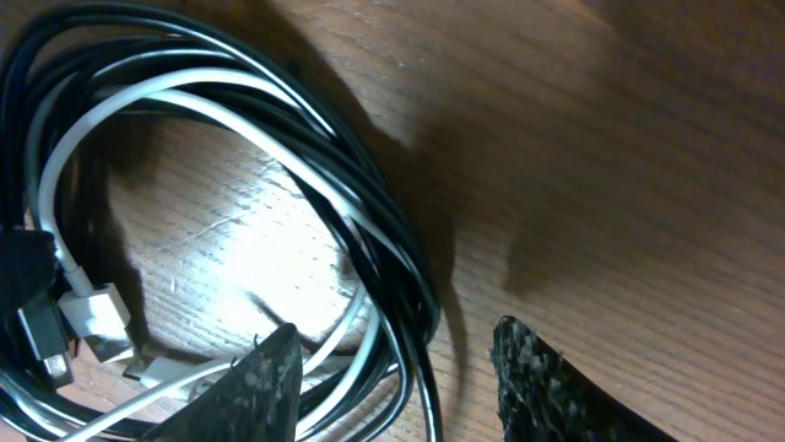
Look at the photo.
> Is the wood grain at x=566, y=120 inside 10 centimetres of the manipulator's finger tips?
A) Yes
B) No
A
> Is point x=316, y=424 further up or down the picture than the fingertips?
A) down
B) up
A
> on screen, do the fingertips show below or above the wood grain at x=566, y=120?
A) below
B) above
A
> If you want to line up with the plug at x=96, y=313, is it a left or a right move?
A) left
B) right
A
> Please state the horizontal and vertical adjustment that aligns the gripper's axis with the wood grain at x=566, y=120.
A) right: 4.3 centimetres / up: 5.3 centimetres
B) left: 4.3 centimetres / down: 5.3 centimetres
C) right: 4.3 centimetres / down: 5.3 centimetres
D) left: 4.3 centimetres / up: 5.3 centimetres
A
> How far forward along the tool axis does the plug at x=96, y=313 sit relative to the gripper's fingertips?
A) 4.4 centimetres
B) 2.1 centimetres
B
